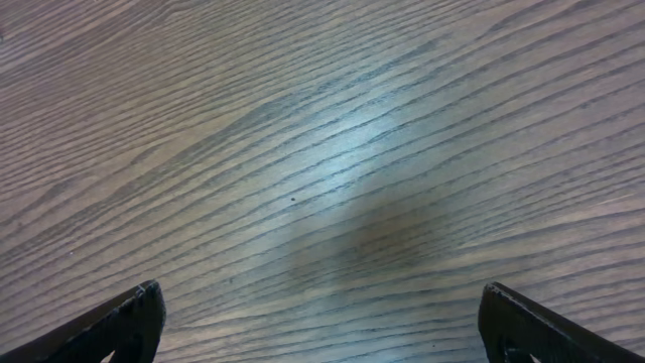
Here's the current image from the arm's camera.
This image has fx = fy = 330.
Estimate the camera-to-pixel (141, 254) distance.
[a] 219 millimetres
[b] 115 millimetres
[a]
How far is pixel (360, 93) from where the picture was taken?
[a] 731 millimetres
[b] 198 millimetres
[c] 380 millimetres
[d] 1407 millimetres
[b]
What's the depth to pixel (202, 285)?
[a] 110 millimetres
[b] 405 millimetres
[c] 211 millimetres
[c]
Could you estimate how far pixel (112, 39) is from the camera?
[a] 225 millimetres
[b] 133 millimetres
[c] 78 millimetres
[a]
